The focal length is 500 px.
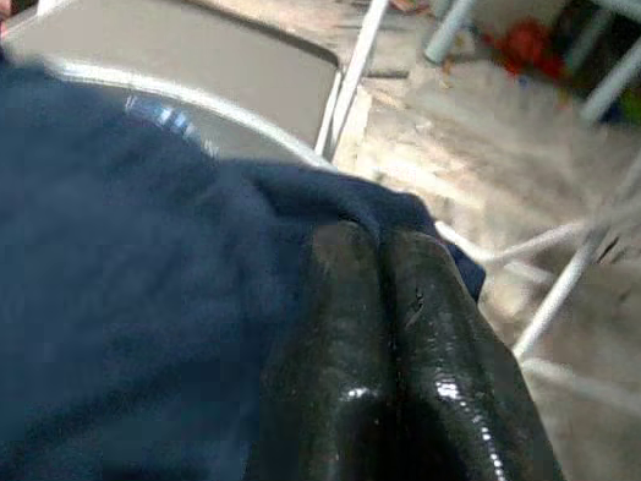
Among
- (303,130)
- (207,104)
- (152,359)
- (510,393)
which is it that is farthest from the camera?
(303,130)

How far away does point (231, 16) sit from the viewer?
721 mm

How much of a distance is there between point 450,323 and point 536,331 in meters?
0.79

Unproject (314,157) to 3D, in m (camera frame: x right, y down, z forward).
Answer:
(-0.003, -0.046, 0.274)

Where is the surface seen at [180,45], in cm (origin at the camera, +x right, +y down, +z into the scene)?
(-17.8, -24.7, 62.7)

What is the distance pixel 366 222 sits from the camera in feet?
0.32

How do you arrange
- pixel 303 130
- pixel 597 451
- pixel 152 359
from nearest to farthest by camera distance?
pixel 152 359
pixel 303 130
pixel 597 451

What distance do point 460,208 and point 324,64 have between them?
2.076ft

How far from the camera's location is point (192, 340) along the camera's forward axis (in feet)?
0.33

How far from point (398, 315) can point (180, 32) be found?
67.5 centimetres

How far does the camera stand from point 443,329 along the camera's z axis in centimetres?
6.3

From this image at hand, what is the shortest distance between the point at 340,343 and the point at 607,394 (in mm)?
1130

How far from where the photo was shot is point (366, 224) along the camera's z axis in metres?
0.10

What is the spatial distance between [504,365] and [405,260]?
0.071ft

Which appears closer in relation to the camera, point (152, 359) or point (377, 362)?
point (377, 362)

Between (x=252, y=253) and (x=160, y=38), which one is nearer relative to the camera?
(x=252, y=253)

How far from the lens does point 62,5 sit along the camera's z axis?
2.000ft

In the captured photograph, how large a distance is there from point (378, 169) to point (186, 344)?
1142 mm

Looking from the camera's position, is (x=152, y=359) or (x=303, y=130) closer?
(x=152, y=359)

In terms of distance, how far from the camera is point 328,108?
65.6 centimetres

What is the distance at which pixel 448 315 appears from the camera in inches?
2.56

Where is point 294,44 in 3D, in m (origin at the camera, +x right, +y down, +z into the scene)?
(-0.039, -0.290, 0.726)

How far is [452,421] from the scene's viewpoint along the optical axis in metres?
0.06
